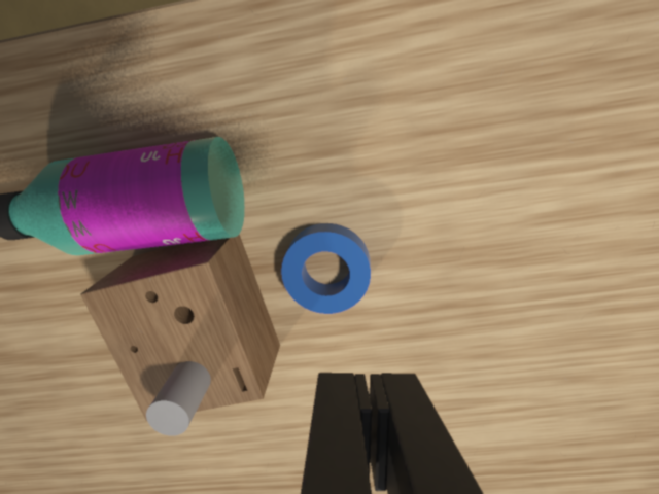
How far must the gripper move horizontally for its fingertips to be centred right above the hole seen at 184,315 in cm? 11.9 centimetres
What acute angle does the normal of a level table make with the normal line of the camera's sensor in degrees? 21°
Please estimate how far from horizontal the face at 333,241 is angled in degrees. 0°
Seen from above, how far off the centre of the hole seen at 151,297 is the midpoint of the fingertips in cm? 13.0 centimetres
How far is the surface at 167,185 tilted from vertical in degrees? 70°
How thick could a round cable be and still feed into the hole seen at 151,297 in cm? 0.8 centimetres
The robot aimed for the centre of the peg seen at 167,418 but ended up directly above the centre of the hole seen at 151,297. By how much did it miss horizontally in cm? 5.8 centimetres
